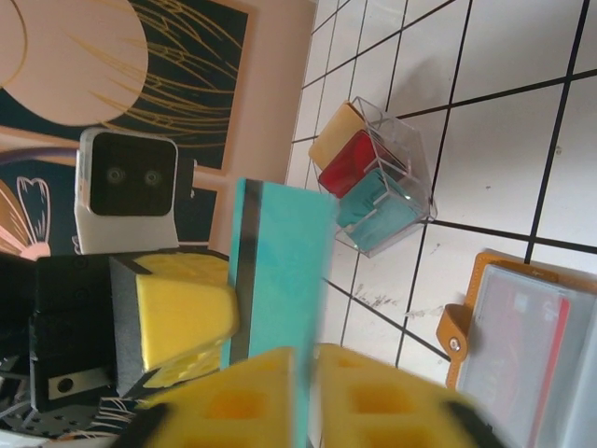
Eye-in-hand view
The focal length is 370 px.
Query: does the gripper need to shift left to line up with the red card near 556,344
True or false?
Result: false
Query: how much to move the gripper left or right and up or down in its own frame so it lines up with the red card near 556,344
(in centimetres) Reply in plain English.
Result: The sideways and vertical offset from the gripper's axis to the red card near 556,344 is 14 cm to the right and 7 cm down.
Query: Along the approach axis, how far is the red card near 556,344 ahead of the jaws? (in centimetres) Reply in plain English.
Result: The red card near 556,344 lies ahead of the gripper tips, along the gripper axis, by 8 cm.
